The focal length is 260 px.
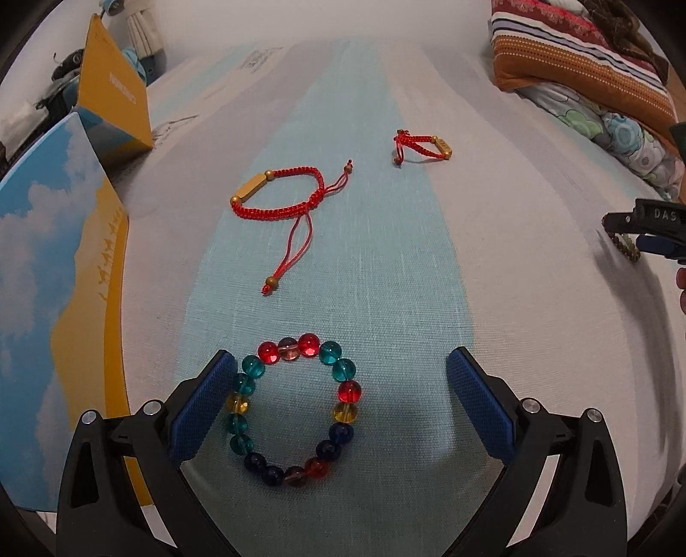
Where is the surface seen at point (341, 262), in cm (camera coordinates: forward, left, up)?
(14.1, 0.0, 1.0)

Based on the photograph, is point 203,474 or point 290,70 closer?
point 203,474

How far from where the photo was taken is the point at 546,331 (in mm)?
114

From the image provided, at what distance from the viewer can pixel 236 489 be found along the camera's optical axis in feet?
0.26

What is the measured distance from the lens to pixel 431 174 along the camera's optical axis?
191 millimetres

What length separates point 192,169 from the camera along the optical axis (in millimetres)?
211

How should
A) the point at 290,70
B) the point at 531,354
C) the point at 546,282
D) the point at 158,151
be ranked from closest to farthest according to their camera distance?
1. the point at 531,354
2. the point at 546,282
3. the point at 158,151
4. the point at 290,70

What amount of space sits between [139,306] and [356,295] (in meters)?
0.13

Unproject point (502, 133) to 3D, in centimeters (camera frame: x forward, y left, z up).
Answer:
(27.6, -22.7, 20.9)

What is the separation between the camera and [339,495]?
0.265ft

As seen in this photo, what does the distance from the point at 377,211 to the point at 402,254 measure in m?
0.04

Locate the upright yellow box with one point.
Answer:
(114, 92)

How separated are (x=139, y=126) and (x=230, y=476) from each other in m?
0.38

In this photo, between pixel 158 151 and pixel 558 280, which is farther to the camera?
pixel 158 151

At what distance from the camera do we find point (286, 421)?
9.8 centimetres

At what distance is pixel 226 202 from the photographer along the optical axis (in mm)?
173

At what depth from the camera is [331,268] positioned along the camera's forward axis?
0.14 meters

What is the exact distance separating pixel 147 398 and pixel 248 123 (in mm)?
313
